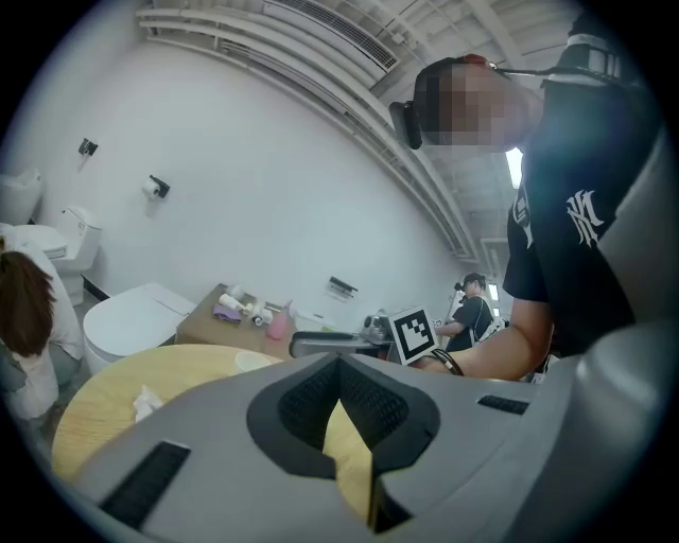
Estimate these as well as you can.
[request] Distance from the surface at (286, 182) to the surface at (263, 389), in mm? Digits only.
[reply] 1320
[request] depth from camera for the surface at (263, 389)
(Unit: mm) Digits only.
[reply] 61
[request] How far do you reckon the surface at (370, 276) is from the surface at (308, 215), in mm? Digits only.
[reply] 838
[request] How far does the surface at (276, 231) lie from the point of view of this shot, in mm? Digits only.
[reply] 1122
[request] The surface at (234, 170) to the surface at (276, 231), how far, in mm? Digits only.
[reply] 543
[request] Given the surface at (286, 182) and the surface at (342, 281), return the one closer to the camera.
[reply] surface at (286, 182)
[request] How far back from the lens is the surface at (308, 215), in mm? Digits only.
[reply] 1222
